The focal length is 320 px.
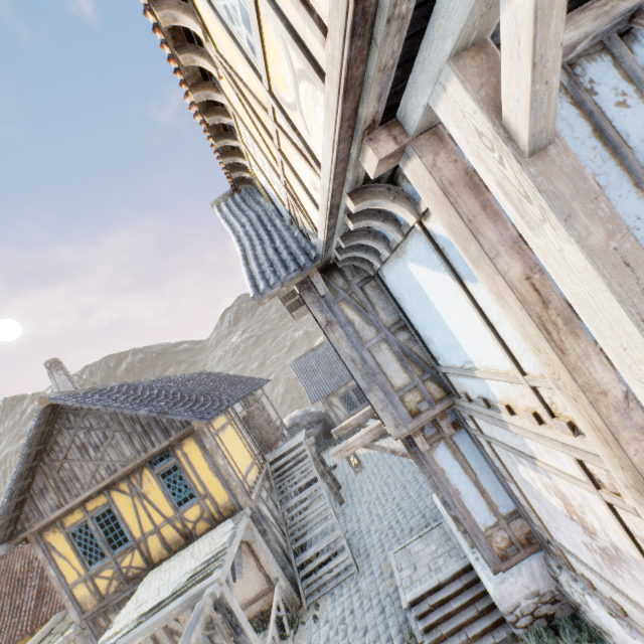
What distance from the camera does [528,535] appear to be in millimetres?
5465

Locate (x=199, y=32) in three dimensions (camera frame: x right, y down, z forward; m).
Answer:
(-1.32, -3.13, 3.49)

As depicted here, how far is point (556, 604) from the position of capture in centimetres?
523

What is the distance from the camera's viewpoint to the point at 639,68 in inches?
105

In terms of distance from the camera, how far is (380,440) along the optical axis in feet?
56.0

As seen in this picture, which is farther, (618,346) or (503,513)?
(503,513)

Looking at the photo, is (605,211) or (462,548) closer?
(605,211)

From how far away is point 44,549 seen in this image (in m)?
9.48

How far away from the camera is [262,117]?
3.50 meters

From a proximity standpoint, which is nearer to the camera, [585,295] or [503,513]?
[585,295]

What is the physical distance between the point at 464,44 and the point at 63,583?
14501 millimetres

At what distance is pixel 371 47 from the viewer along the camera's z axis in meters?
1.55

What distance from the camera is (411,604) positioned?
20.7ft

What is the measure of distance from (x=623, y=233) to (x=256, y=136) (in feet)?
13.6

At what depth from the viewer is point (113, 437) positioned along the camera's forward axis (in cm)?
963

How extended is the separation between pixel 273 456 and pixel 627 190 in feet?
45.6

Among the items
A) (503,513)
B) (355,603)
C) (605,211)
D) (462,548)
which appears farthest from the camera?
(355,603)

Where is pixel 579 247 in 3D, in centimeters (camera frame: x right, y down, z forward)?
(121, -35, 151)

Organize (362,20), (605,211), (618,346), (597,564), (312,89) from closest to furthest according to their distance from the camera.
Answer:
1. (362,20)
2. (605,211)
3. (618,346)
4. (312,89)
5. (597,564)

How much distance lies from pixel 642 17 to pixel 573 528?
511cm

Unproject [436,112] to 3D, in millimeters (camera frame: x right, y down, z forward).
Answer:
(645, -1185, 1819)

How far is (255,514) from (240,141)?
999cm

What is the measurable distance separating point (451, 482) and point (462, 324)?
11.7 ft
